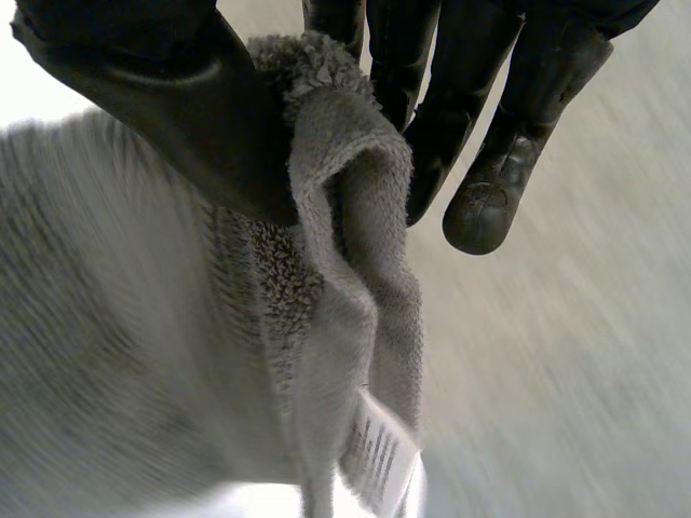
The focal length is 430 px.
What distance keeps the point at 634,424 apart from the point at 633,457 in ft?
0.139

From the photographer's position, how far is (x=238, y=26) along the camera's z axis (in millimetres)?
591

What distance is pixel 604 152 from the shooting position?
1.613 feet

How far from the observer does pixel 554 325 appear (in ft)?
1.747

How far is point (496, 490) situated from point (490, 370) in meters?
0.174

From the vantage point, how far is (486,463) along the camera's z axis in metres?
0.581

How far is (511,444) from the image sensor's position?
1.864 ft

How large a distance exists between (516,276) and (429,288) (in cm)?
11.1

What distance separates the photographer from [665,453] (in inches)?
20.23

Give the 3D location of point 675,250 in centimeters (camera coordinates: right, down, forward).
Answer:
(38.4, -0.5, 48.5)

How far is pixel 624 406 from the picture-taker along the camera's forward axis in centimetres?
52.1

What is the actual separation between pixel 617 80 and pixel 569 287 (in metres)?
0.244

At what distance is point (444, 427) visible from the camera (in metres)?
0.591

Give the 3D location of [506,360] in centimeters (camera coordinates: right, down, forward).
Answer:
(21.6, 13.8, 55.5)

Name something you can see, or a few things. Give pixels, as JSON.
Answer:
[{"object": "white label", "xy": [381, 459]}]
